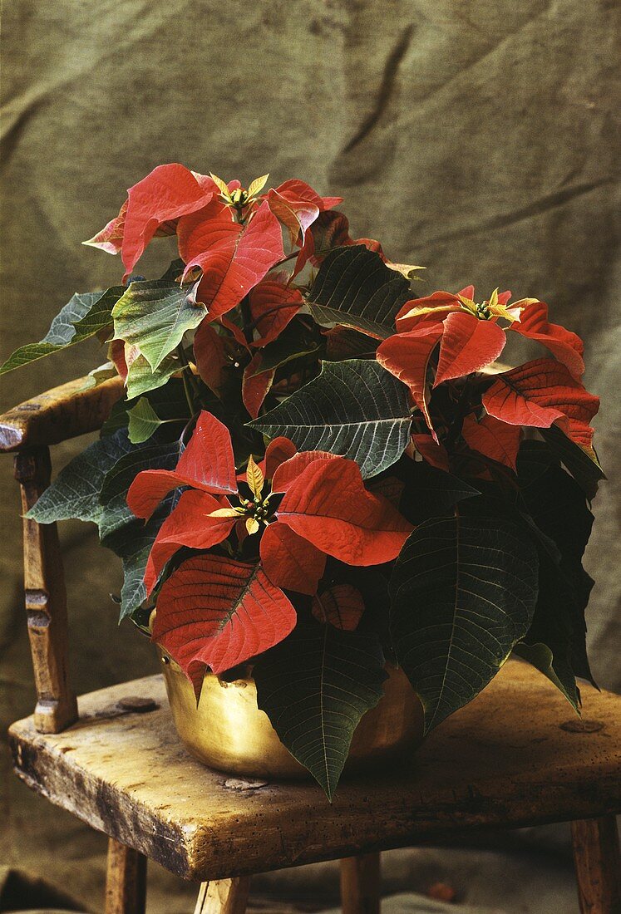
What's the range from the camera to the green leaf seen at (560, 577)? approximately 120 cm
How far is the gold pot from me, looking through this camera? approximately 126 cm
Check if pixel (221, 11) is closer to camera than the plant stem seen at (189, 382). nope
How much distance separates the camera from pixel (164, 302)? approximately 121 cm
Compare the depth of pixel (326, 491) and pixel (27, 461); which is closer to the camera? pixel (326, 491)
